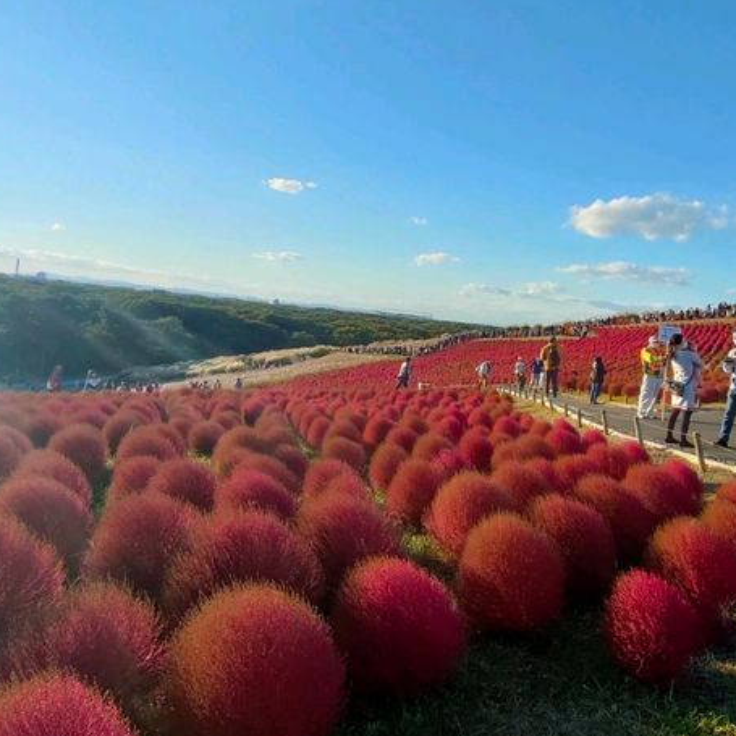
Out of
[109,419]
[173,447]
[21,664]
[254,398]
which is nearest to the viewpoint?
[21,664]

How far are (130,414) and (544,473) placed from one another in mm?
9311

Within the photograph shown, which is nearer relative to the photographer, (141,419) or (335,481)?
(335,481)

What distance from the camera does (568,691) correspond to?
4.43 metres

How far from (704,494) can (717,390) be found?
44.0ft

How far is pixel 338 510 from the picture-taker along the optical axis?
17.3 feet

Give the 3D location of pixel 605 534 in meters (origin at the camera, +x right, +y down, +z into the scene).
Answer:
(2.00, 1.39, 5.77)

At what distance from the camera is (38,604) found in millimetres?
4191

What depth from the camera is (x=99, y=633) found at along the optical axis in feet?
11.3

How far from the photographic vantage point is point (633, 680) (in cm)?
447

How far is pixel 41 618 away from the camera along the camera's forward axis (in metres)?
3.67

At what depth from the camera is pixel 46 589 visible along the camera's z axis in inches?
173

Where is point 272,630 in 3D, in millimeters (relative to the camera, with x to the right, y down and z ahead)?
(-413, 1152, 3181)

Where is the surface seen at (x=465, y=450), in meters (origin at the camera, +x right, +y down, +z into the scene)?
(1.35, 1.13, 9.53)

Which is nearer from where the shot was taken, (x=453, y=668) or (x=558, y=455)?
(x=453, y=668)

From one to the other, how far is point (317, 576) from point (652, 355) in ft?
32.7

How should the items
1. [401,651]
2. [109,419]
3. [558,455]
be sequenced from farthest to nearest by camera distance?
[109,419], [558,455], [401,651]

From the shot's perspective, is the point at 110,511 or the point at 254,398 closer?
the point at 110,511

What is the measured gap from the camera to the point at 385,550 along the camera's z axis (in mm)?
5083

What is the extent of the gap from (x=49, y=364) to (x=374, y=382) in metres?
56.7

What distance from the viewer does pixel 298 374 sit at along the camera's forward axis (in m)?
46.4

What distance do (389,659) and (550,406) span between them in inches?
563

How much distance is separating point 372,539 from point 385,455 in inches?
166
